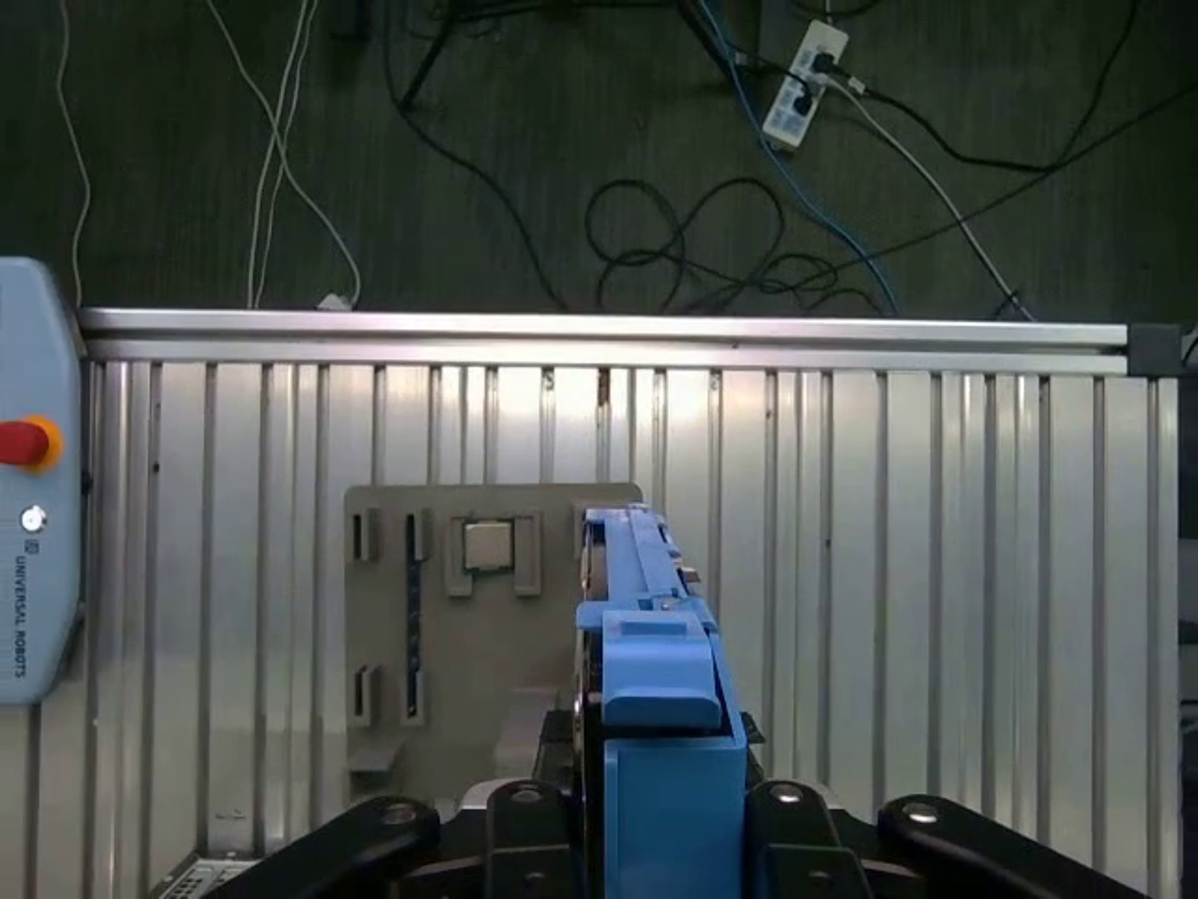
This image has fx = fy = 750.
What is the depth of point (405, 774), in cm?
51.0
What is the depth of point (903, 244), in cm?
139.2
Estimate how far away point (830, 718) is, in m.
0.53
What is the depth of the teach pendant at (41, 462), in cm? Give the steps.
Physical size ≈ 29.0 cm
Endpoints: (41, 265), (41, 701)
Size in pixels = 701 - 265 = 436 px
Distance = focal length × physical size / size in pixels = 750 × 29.0 / 436 = 49.9 cm
